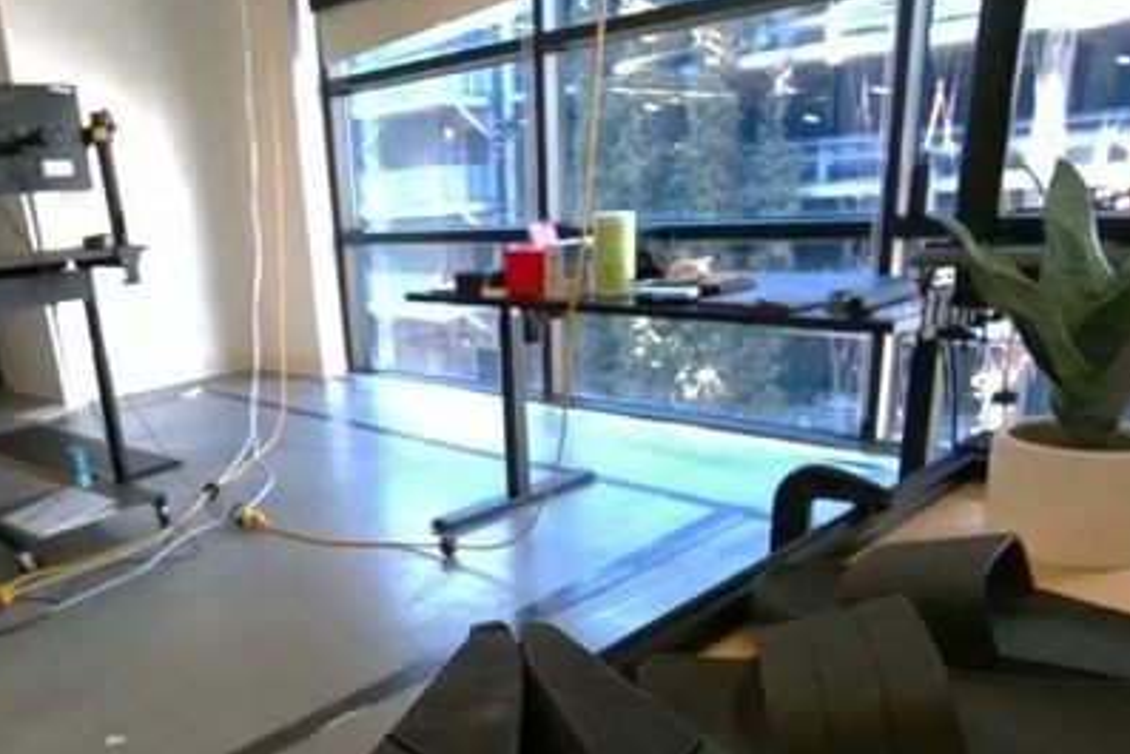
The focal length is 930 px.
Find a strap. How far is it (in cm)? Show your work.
Position in the image: (863, 721)
Edge pixels: (773, 730), (946, 686)
Size in the image = √((946 − 773)² + (730 − 686)²) = 179 px
True size ≈ 6.6 cm
Depth = focal length × true size / size in the image = 930 × 6.6 / 179 = 34.3 cm
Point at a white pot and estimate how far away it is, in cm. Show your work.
Position in the image: (1071, 496)
Edge pixels: (1069, 563), (1080, 450)
Size in the image = √((1080 − 1069)² + (563 − 450)²) = 114 px
True size ≈ 7.2 cm
Depth = focal length × true size / size in the image = 930 × 7.2 / 114 = 58.7 cm
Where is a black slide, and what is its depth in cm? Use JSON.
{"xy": [915, 746], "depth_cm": 34.6}
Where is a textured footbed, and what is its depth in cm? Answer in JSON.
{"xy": [1046, 647], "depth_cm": 41.7}
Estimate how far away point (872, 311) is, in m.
2.079
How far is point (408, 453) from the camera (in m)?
4.157
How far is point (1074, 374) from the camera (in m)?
0.560
